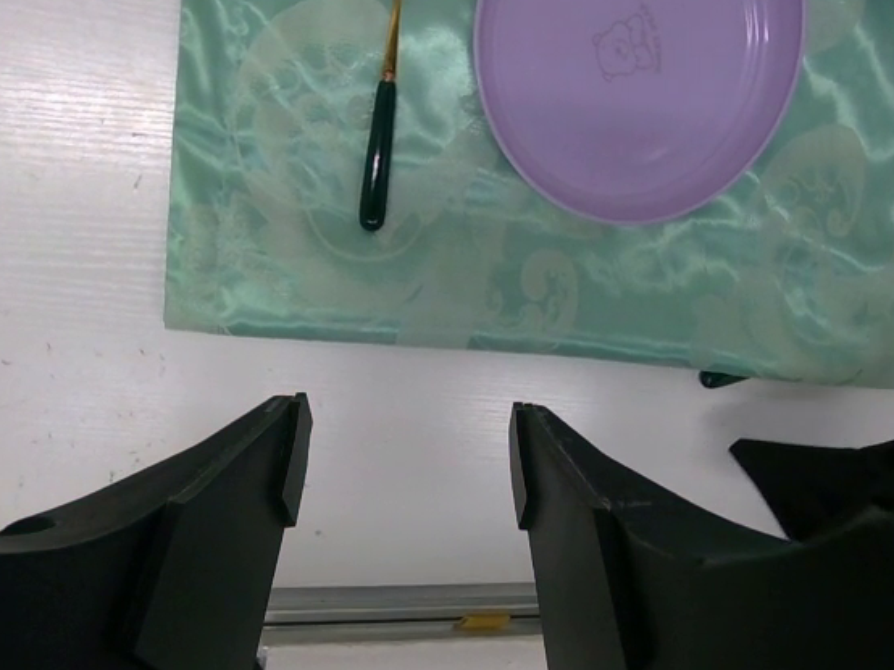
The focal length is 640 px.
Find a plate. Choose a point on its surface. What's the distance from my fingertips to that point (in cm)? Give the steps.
Where the fingertips would meet: pixel (405, 414), depth ≈ 14.9 cm
Plate: pixel (636, 70), depth ≈ 37.3 cm
Forward = object depth − fingertip depth = 37.3 − 14.9 = 22.4 cm
Right of the fingertips ≈ 12.8 cm
Down from the fingertips ≈ -17.8 cm
Distance = √(forward² + right² + down²) = √(22.4² + 12.8² + (-17.8)²) = 31.3 cm
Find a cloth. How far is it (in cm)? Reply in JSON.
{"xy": [809, 276], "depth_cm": 43.0}
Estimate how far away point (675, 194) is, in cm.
39.4
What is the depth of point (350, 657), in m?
0.470
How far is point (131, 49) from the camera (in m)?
0.328
